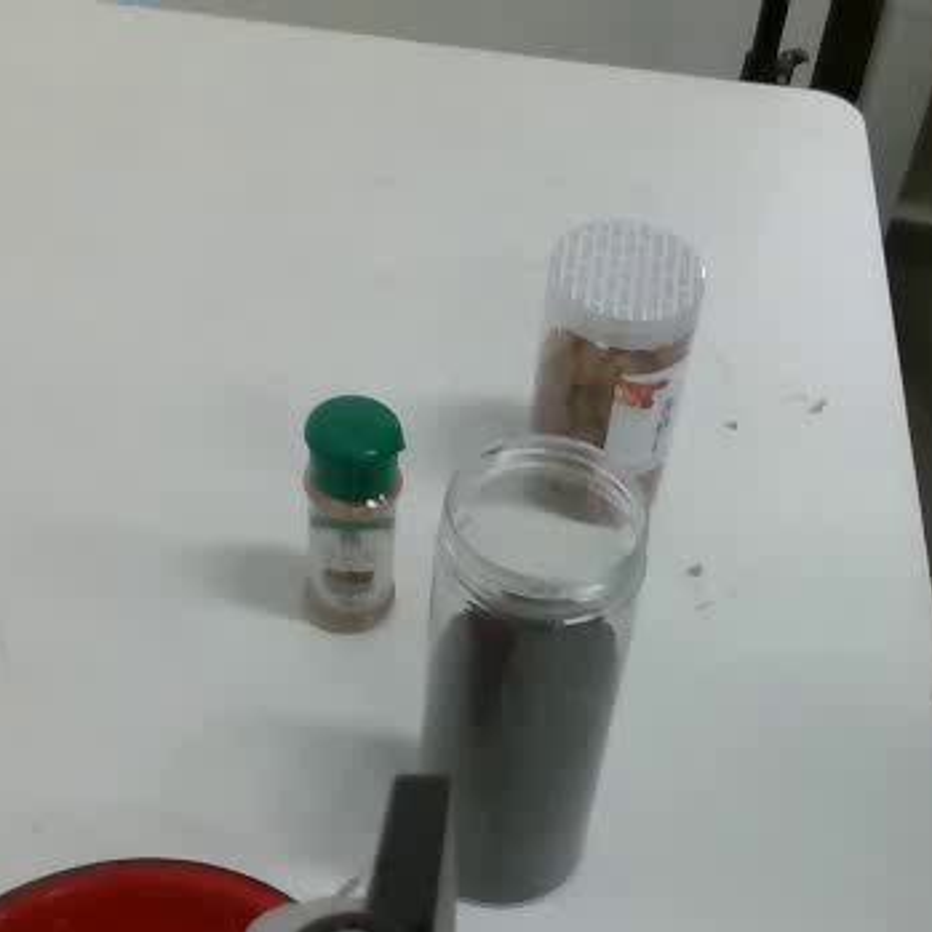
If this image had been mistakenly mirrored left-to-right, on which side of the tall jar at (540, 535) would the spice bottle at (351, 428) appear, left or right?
right
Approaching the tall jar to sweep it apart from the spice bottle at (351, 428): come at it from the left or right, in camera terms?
left
